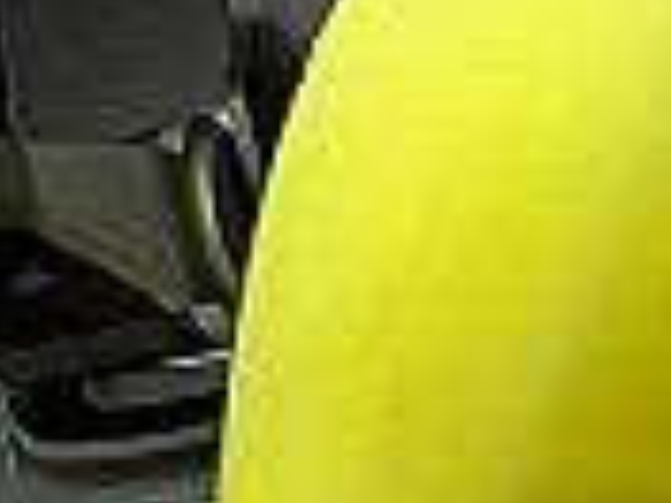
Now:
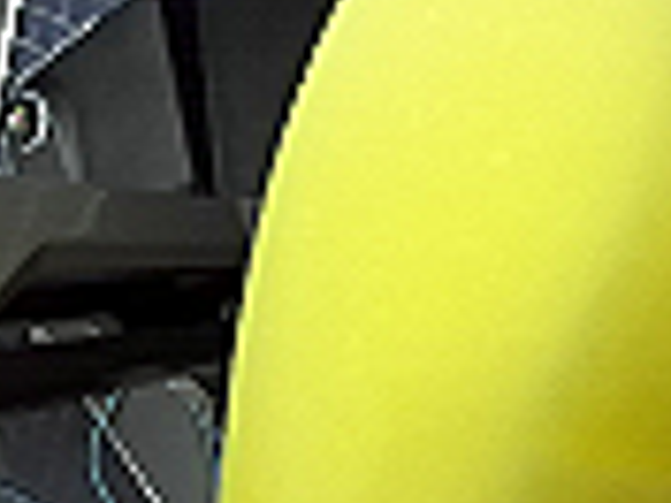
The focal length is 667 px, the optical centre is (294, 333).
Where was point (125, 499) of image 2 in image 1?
out of view
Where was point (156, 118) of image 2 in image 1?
out of view
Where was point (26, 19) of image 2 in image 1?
out of view
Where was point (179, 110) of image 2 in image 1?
out of view
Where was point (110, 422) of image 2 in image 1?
out of view
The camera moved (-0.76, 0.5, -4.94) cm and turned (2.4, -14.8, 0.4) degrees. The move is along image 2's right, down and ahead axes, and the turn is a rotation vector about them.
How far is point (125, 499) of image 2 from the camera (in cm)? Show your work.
In image 1: out of view, so can't triangulate
Depth ~ 59.5 cm
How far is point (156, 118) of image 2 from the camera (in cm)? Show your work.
In image 1: out of view, so can't triangulate
Depth ~ 56.3 cm
